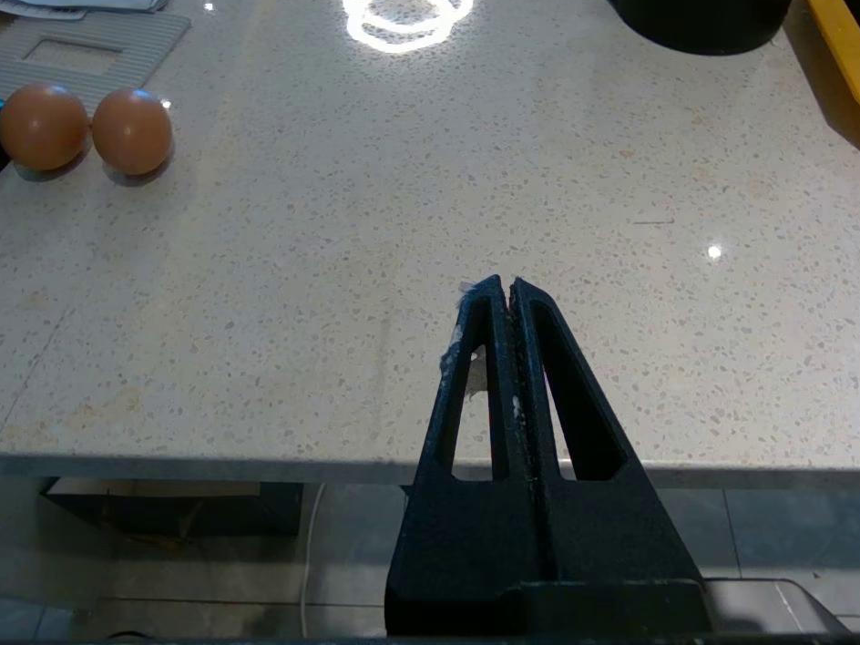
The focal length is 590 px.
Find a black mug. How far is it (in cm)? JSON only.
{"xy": [708, 22], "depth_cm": 42.9}
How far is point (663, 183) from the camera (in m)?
0.377
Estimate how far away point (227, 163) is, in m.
0.386
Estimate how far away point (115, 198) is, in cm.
37.1
